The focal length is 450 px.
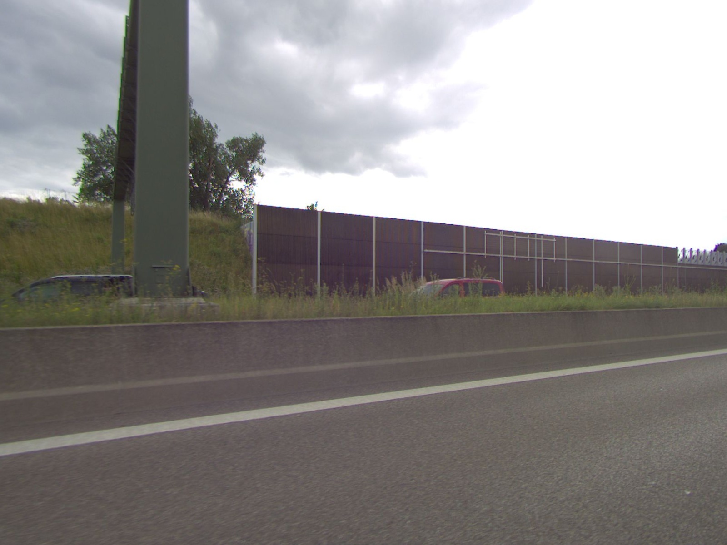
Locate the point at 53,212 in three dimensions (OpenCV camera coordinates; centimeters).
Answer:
(-2424, -448, 3482)

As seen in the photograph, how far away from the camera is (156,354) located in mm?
5008

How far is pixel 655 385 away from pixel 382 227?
31.7 meters

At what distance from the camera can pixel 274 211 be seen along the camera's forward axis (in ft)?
107

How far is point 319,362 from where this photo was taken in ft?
19.8

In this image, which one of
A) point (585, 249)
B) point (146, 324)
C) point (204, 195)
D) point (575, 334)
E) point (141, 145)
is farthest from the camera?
point (204, 195)

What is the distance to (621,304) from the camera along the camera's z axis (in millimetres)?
10158

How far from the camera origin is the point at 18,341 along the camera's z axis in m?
4.40

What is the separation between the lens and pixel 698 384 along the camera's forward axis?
6.48m

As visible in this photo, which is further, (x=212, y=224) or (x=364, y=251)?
(x=212, y=224)

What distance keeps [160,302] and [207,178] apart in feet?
226

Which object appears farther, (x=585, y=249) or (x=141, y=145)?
(x=585, y=249)

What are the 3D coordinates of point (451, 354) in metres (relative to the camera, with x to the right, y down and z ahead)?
(1.41, 1.26, 7.12)

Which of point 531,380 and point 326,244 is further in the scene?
point 326,244

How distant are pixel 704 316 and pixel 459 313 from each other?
8.46m

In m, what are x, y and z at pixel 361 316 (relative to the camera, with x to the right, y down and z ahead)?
(-0.04, 0.61, 6.44)

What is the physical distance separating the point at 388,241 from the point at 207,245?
606 inches

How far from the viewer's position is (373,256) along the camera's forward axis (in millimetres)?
37023

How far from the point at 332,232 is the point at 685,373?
29188 mm

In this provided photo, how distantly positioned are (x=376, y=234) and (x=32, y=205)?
1065 inches

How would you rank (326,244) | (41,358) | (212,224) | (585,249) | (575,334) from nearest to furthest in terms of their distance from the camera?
(41,358) → (575,334) → (326,244) → (212,224) → (585,249)

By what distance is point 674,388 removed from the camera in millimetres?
6214

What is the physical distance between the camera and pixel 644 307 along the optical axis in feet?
33.9
